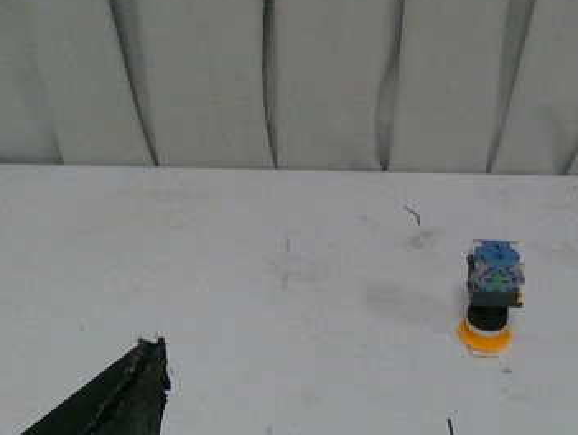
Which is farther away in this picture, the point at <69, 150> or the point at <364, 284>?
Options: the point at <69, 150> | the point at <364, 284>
the point at <69, 150>
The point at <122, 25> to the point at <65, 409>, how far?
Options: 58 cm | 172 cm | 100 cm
58 cm
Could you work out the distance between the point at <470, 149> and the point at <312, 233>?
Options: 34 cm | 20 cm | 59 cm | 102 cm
20 cm
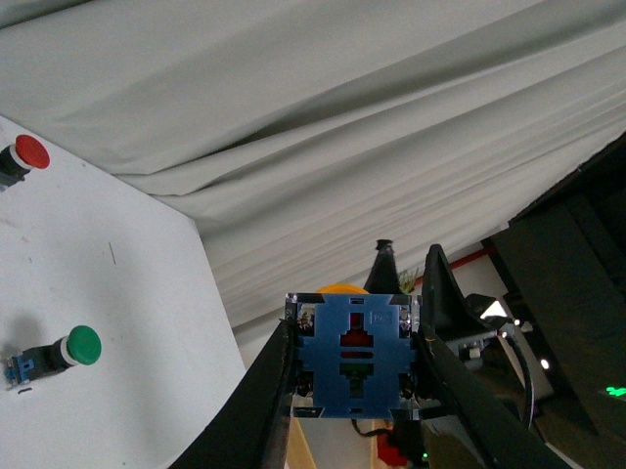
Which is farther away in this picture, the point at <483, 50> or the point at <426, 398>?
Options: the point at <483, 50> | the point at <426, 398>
the point at <483, 50>
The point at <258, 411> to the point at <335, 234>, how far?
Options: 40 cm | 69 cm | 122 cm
122 cm
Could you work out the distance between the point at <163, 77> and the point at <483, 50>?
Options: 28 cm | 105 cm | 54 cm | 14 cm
54 cm
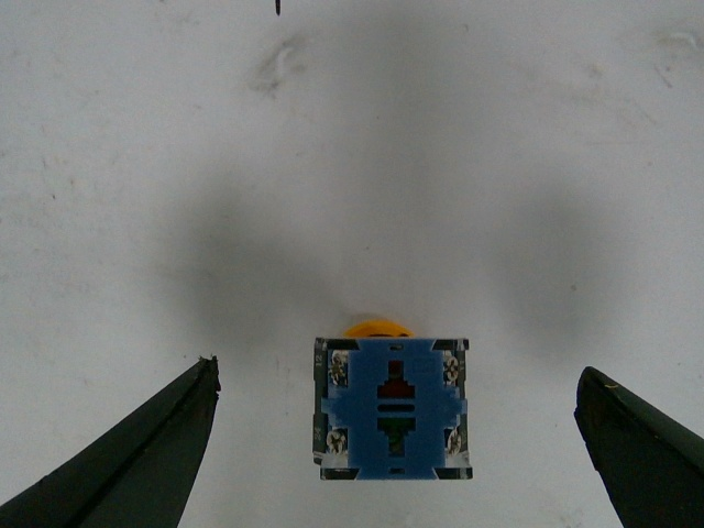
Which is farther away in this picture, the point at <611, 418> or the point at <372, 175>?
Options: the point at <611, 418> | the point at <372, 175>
the point at <372, 175>
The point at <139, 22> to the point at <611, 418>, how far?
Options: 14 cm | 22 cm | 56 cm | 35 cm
22 cm
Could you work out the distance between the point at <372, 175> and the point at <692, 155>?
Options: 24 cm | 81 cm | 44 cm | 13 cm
13 cm
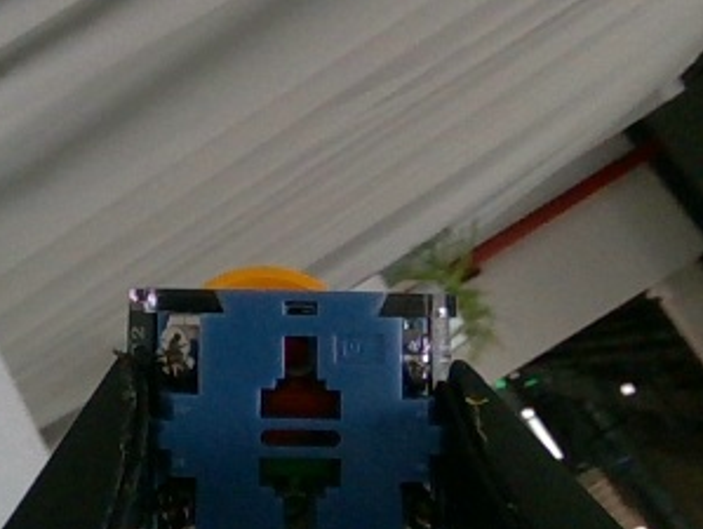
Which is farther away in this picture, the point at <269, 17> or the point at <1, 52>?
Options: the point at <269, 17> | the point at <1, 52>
the point at <269, 17>
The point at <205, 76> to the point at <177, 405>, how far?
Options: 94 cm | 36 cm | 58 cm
94 cm
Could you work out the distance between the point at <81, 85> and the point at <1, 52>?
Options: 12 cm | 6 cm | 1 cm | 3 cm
12 cm
